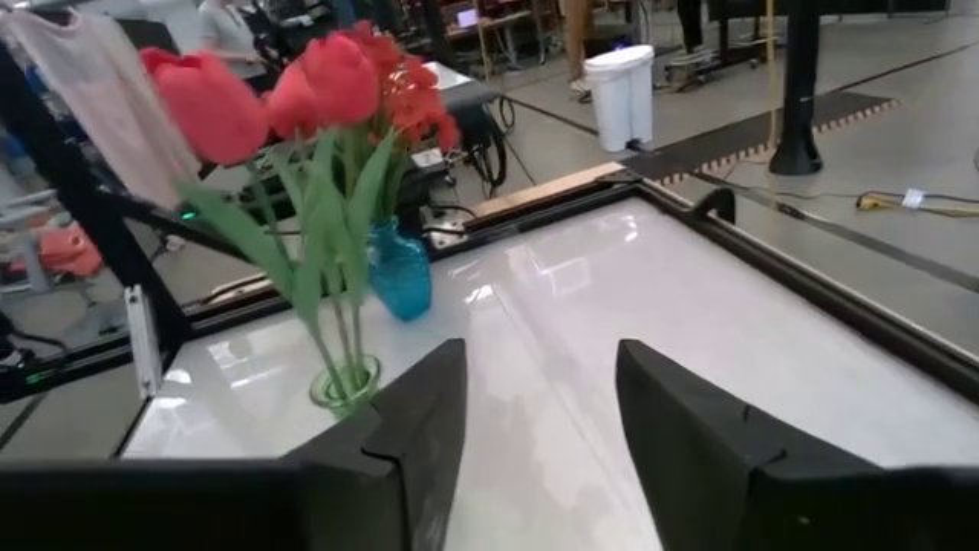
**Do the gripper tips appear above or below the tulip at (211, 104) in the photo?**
Below

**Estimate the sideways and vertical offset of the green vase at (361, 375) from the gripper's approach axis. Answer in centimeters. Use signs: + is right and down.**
-10.3, 12.2

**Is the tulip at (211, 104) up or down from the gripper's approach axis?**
up

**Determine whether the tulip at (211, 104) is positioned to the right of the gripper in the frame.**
No

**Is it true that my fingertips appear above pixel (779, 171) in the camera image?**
No

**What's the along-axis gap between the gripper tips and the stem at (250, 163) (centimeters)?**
13.0

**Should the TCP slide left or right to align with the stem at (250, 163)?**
left

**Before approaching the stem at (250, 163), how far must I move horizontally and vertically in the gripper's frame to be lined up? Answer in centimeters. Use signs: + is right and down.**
-12.2, -2.7

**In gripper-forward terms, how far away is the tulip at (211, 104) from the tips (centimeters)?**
11.0

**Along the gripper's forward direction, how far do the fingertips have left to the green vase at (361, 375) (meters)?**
0.197

